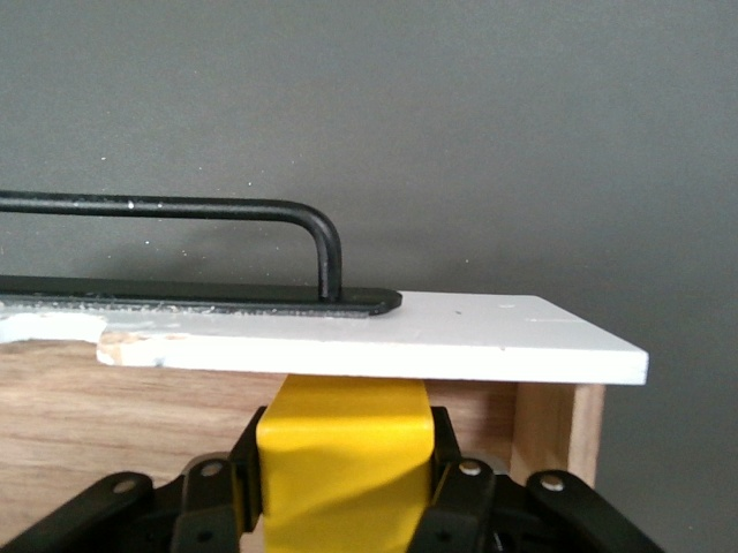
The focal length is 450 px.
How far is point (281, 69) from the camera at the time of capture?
0.27 m

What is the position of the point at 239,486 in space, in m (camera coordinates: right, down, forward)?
(-0.036, 0.057, 0.120)

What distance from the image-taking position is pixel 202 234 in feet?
0.94

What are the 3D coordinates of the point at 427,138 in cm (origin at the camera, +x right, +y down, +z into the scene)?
(3.5, -8.8, 28.2)

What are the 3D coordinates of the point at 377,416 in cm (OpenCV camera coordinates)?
(0.2, 3.8, 12.2)

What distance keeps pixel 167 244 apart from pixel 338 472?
22.2cm

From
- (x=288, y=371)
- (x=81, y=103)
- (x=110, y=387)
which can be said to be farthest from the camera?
(x=81, y=103)

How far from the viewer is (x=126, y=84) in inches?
10.69

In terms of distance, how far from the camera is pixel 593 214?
0.29m

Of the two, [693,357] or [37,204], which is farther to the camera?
[693,357]

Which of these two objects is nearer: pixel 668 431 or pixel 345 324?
pixel 345 324

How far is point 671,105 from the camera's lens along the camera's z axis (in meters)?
0.28

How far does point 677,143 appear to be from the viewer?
0.29 metres

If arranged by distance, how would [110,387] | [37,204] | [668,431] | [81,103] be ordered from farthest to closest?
[668,431]
[81,103]
[110,387]
[37,204]

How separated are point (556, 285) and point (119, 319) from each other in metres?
0.26

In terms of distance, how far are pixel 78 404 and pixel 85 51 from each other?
0.22 meters

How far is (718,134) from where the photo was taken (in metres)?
0.29

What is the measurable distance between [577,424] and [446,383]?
5.6 cm

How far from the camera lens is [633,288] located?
0.30 metres

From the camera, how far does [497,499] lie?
10.8cm

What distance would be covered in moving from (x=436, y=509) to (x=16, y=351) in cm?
17.1

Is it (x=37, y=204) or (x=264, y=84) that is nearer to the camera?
(x=37, y=204)

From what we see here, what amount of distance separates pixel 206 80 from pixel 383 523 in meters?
0.26
